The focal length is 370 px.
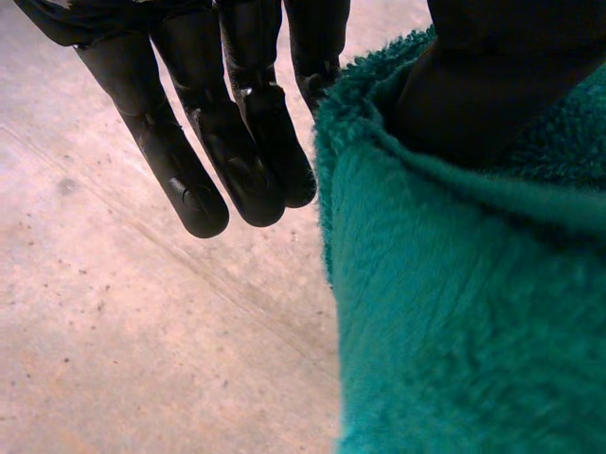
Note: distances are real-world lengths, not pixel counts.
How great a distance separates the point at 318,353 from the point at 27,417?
0.506 m

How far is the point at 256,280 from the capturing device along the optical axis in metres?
0.763

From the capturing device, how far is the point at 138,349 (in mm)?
684

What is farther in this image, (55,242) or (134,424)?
(55,242)

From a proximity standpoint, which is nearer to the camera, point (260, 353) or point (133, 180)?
point (260, 353)

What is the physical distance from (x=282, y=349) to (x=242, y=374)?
0.084m

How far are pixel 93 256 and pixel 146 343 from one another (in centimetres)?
22.2

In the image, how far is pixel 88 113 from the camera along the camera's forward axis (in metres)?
0.940

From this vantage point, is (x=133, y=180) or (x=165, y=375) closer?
(x=165, y=375)

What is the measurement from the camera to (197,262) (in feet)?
2.531

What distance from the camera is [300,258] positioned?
794 millimetres

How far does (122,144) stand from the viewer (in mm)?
901

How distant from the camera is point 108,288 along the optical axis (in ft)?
2.402

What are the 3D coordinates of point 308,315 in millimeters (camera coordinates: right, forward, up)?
(8, 737, -169)

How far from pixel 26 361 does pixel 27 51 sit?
87.4 cm

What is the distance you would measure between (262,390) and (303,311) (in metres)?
0.163

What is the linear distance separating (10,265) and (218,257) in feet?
1.345

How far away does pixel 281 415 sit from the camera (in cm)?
65.0

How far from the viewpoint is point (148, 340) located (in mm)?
691

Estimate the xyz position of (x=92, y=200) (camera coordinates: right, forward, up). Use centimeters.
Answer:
(-47.0, 82.1, 6.5)

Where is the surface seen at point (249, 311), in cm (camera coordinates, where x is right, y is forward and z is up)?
(-10.7, 73.2, -16.1)
